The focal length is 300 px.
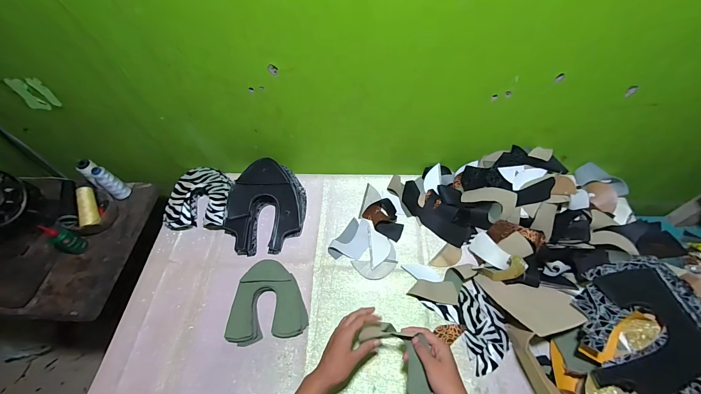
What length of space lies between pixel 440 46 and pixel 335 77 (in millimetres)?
213

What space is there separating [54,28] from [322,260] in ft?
2.38

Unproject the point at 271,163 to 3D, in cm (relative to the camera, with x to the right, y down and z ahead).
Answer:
(-20.9, -8.9, 79.8)

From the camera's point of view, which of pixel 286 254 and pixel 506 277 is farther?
pixel 286 254

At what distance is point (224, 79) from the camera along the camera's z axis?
2.147 feet

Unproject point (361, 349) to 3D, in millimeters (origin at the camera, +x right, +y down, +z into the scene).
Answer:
(19, 264, 522)

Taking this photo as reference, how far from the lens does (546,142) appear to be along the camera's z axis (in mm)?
733

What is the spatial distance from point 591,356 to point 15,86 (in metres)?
1.33

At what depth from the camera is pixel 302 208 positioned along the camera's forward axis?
2.649 feet

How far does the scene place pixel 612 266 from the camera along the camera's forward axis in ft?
1.80

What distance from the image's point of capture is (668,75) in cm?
58.1

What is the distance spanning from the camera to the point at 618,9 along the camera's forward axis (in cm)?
48.2

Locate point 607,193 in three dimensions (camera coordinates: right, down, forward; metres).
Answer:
(0.604, -0.008, 0.706)

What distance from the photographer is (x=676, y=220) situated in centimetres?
87.2

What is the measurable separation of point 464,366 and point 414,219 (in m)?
0.34

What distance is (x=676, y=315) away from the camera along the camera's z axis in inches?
19.48

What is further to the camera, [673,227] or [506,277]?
[673,227]

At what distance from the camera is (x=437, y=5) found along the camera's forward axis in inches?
20.01

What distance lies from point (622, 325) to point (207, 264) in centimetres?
87.0

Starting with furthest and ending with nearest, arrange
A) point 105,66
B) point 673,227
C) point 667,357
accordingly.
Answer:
point 673,227 > point 105,66 > point 667,357

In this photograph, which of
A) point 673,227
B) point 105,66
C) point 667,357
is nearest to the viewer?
point 667,357

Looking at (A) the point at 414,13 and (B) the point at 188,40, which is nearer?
(A) the point at 414,13

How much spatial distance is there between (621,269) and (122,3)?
3.323 ft
